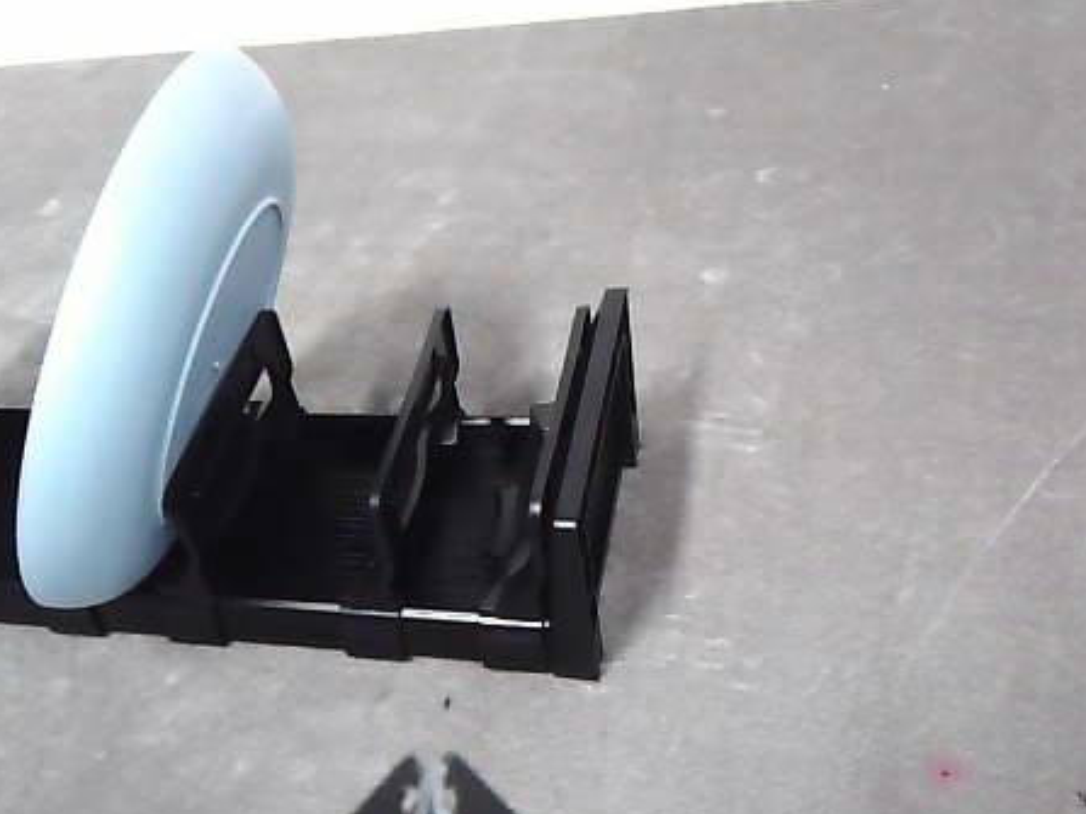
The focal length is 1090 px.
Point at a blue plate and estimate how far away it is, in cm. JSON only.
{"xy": [178, 266], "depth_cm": 30.3}
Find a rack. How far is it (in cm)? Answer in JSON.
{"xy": [431, 528], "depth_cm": 42.7}
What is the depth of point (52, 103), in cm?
78.3
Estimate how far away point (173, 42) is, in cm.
80.3
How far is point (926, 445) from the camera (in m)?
0.418
